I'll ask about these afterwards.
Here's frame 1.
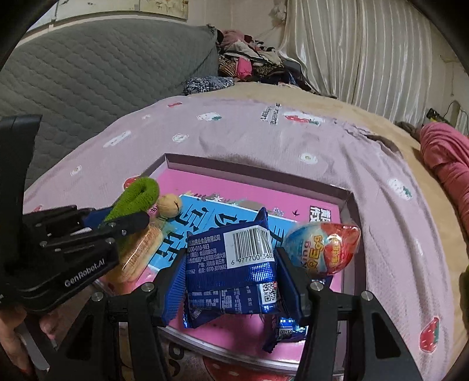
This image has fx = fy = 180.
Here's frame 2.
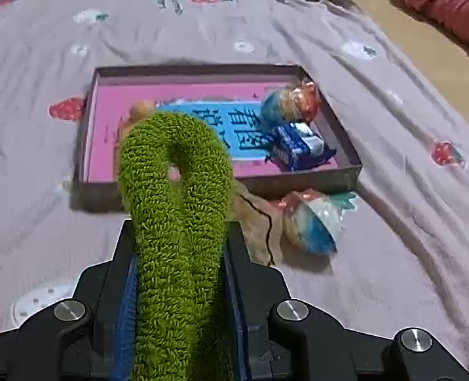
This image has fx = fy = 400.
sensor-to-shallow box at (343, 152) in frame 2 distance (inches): 18.6
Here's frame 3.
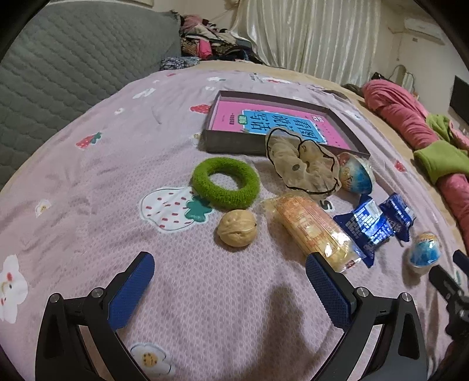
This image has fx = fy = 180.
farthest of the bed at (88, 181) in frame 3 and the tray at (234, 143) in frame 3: tray
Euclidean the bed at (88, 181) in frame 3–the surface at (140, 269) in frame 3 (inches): 7.0
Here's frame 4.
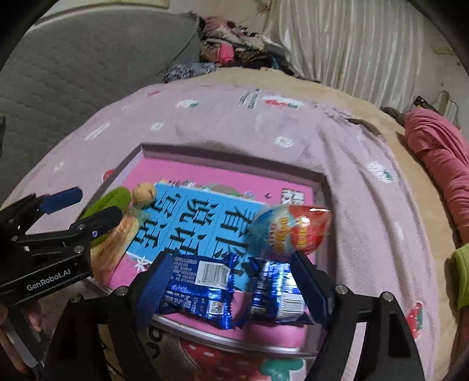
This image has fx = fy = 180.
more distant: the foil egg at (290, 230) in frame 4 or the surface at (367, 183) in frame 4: surface at (367, 183) in frame 4
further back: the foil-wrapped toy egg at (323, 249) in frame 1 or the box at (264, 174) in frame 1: box
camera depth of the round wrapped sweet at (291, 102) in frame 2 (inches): 18.8
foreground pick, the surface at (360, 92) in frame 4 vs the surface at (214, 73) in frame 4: surface at (214, 73) in frame 4
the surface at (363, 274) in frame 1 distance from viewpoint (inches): 5.3
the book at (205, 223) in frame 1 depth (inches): 8.5
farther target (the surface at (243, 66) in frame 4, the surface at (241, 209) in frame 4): surface at (243, 66) in frame 4
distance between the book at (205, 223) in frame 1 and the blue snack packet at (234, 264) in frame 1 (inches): 5.0
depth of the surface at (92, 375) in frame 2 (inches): 2.7
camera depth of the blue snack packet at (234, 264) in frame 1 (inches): 3.7
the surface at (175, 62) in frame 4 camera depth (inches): 34.1
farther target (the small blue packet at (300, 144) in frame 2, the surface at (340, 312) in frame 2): small blue packet at (300, 144) in frame 2
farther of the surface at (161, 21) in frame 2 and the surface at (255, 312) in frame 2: surface at (161, 21) in frame 2
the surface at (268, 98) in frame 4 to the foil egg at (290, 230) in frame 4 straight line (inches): 20.1
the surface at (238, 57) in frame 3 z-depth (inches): 56.5
